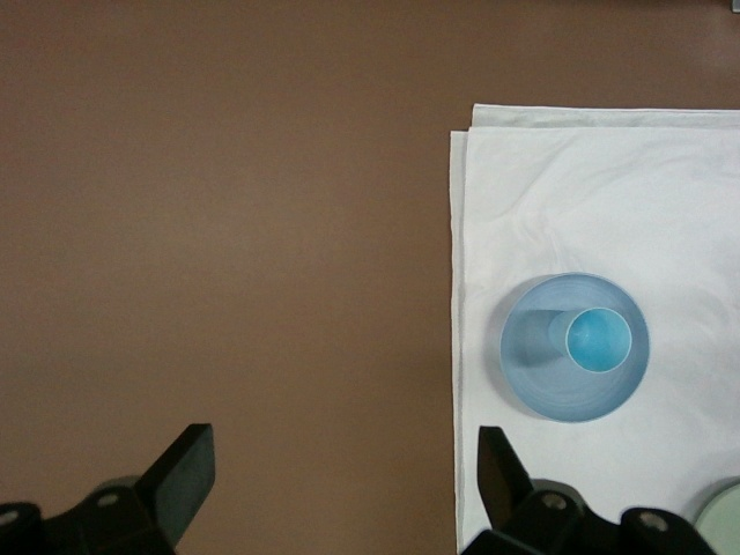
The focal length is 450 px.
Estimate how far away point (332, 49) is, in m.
0.59
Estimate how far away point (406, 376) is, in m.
0.61
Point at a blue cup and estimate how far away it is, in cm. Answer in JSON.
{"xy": [598, 340], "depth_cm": 55.9}
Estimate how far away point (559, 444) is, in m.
0.61
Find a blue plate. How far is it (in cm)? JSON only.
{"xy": [542, 382], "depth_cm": 59.9}
